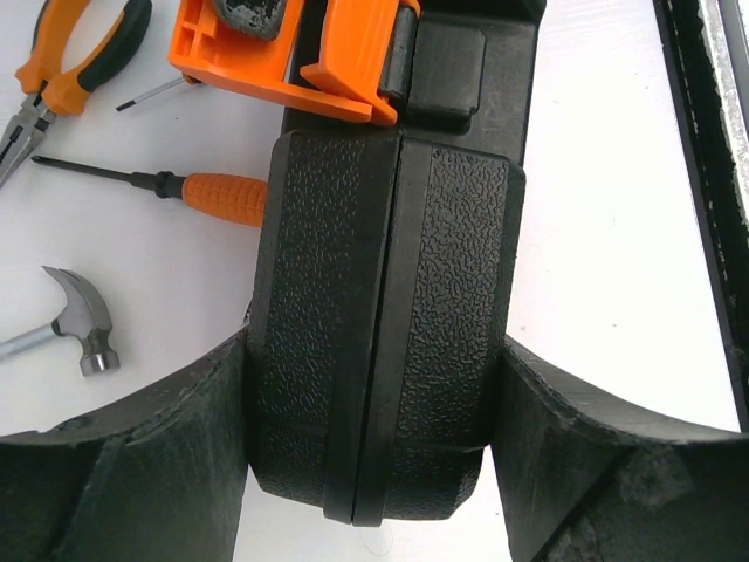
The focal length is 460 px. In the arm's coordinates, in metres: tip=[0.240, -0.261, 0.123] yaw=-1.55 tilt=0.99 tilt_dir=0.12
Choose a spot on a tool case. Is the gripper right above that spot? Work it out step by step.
Tool case: pixel (387, 294)
Going straight down, the gripper lands at: (371, 338)
Gap right in the picture ~ 0.011 m
Gap up in the picture ~ 0.012 m
Picture right, in the arm's axes = (cos(yaw), sin(yaw)) = (cos(-1.55), sin(-1.55)) = (0.021, -1.000)
Picture up, in the arm's axes = (-sin(yaw), cos(yaw)) = (1.000, 0.021)
Move = gap right * picture right + gap up * picture up = 0.011 * (0.021, -1.000) + 0.012 * (1.000, 0.021) = (0.012, -0.011) m
Goal = tip + move = (0.240, -0.261) + (0.012, -0.011) = (0.252, -0.272) m
Distance to move = sqrt(0.012**2 + (-0.011)**2) = 0.016 m
Lined up (within 0.02 m)? 0.016 < 0.02, so yes
